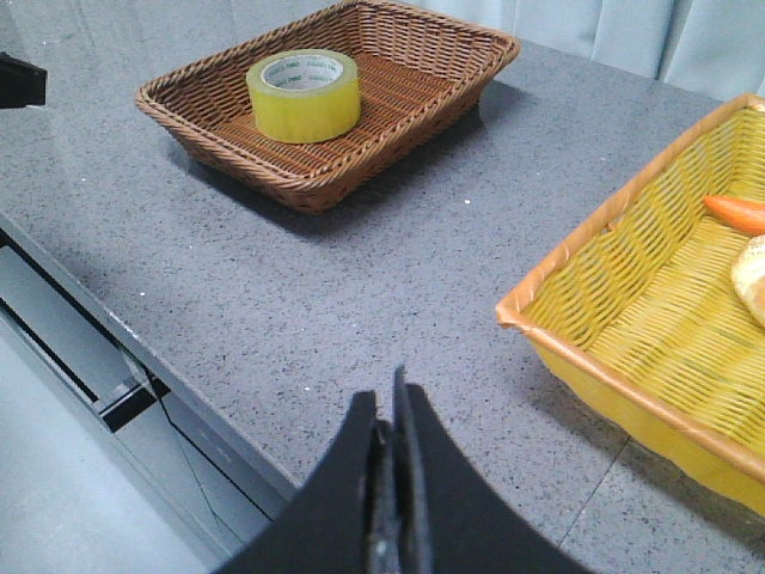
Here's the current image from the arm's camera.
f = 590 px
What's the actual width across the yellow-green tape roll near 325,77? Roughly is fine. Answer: 0.10 m
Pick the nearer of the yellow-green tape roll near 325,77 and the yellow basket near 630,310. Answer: The yellow basket
